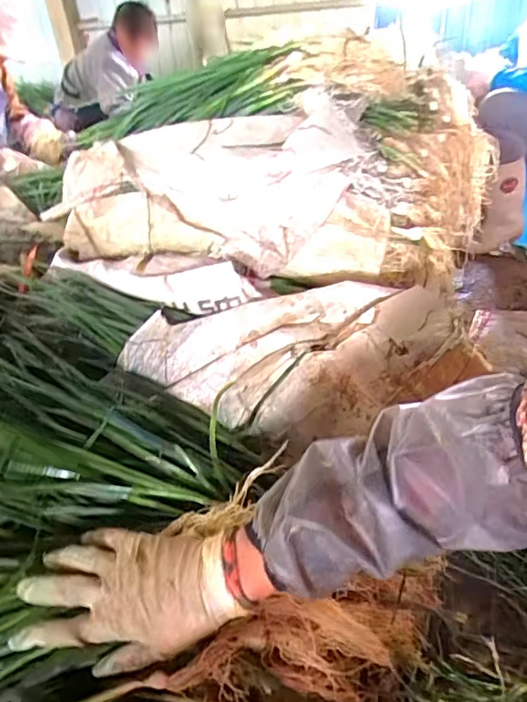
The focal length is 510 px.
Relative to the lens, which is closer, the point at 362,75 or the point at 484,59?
the point at 362,75

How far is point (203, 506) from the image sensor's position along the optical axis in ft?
1.55

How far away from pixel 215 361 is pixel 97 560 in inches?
9.50

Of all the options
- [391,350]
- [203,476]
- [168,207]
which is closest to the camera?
[203,476]

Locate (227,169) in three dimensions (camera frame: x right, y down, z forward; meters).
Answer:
(-0.047, -0.236, 0.657)

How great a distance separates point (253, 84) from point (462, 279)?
106.6 cm

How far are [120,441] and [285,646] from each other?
236 mm

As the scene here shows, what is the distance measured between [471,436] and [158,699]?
0.33 meters

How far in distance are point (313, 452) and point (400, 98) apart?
659 millimetres

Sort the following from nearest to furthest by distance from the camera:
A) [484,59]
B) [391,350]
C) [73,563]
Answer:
[73,563], [391,350], [484,59]

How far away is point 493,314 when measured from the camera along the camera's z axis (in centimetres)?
142.2

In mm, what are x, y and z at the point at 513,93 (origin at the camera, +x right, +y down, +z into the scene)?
(733, -757, 1487)

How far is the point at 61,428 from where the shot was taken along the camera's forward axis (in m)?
0.49

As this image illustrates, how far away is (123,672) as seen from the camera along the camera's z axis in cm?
39.7

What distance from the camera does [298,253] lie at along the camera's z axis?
0.65 metres

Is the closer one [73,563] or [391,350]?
[73,563]

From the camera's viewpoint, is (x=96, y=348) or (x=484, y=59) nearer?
(x=96, y=348)

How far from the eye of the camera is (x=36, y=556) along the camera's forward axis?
1.458 ft

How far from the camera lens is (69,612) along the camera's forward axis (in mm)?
402

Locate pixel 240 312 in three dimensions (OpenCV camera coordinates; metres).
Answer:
(-0.026, -0.044, 0.579)

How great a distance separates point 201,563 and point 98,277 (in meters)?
0.40

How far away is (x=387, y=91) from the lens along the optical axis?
77.8 cm

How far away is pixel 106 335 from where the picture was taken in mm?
595
